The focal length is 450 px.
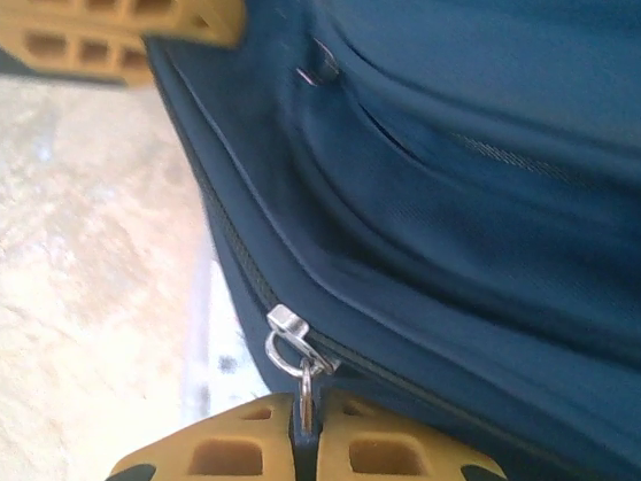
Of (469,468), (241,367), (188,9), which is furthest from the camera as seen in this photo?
(241,367)

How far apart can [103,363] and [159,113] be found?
0.378 feet

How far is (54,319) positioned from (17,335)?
20mm

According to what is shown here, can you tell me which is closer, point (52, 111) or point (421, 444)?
point (421, 444)

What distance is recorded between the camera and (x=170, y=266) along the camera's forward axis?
18.1 cm

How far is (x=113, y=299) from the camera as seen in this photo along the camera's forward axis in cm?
18.3

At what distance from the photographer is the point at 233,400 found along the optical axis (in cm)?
15.5

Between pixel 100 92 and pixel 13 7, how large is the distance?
0.13 m

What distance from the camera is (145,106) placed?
215mm

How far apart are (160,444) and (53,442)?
136mm

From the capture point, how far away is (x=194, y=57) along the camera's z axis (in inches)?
4.78

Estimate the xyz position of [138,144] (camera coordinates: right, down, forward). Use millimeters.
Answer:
(-85, -45, 208)

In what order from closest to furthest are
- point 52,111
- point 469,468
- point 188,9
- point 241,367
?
point 469,468 → point 188,9 → point 241,367 → point 52,111

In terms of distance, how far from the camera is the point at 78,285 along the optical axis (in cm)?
19.0

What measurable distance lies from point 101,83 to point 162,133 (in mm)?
74

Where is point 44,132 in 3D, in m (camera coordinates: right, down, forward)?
(-0.143, -0.056, 0.229)

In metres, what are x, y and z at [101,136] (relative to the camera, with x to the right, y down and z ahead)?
(-0.106, -0.051, 0.217)

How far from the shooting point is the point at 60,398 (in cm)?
17.4

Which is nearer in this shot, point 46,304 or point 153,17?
point 153,17

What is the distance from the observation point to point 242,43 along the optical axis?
5.03 inches

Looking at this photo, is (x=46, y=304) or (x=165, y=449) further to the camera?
(x=46, y=304)

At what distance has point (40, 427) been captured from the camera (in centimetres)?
17.2

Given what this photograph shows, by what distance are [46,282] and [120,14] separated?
5.28 inches
